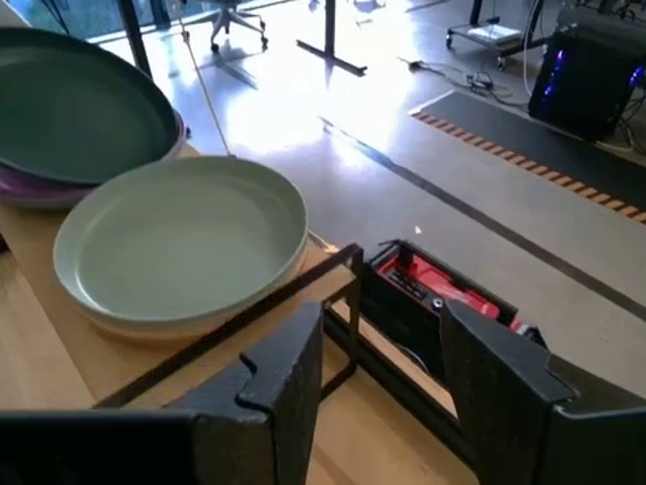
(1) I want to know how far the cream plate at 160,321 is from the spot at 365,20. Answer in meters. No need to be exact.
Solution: 4.3
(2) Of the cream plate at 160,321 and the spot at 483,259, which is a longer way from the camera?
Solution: spot at 483,259
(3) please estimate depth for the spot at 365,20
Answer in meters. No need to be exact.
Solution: 4.0
